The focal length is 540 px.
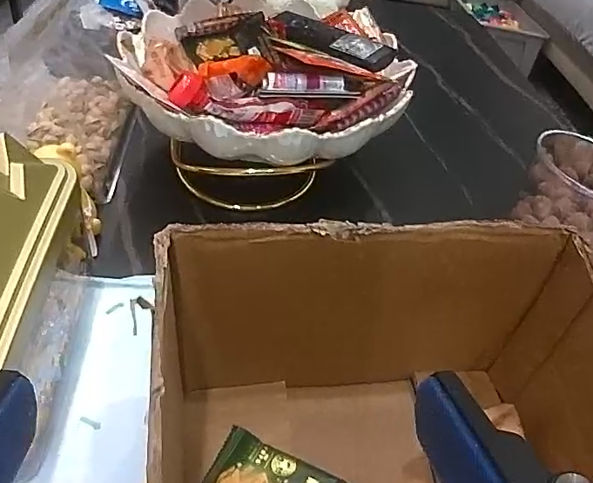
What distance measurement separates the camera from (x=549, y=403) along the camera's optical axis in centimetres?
30.2

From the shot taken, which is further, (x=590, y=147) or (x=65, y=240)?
(x=590, y=147)

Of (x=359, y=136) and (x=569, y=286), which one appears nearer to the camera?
(x=569, y=286)

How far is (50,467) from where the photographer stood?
291 mm

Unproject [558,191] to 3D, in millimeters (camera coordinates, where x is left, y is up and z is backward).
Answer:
(-186, 34, -345)

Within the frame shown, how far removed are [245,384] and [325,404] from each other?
55mm

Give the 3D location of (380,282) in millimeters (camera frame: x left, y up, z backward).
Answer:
(-45, -22, -284)

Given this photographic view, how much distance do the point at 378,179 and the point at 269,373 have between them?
0.905 ft

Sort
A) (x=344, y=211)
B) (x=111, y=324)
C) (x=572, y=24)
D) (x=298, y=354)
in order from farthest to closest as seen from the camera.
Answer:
(x=572, y=24) → (x=344, y=211) → (x=111, y=324) → (x=298, y=354)

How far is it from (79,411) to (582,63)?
5.030 ft

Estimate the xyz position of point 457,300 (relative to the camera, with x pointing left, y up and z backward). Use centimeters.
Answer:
(-9.6, -3.4, -30.6)

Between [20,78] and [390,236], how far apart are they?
328 millimetres

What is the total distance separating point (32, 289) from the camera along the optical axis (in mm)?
273

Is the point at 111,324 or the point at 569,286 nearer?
the point at 569,286

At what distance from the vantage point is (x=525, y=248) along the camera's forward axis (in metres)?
0.28

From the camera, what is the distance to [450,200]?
533 mm

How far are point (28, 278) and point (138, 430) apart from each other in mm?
122

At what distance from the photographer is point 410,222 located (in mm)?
503

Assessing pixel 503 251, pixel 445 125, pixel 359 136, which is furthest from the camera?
pixel 445 125

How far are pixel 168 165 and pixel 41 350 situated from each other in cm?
27.3

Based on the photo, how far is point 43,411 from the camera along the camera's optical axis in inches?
11.73

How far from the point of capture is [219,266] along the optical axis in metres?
0.26

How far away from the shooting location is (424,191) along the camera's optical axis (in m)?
0.54
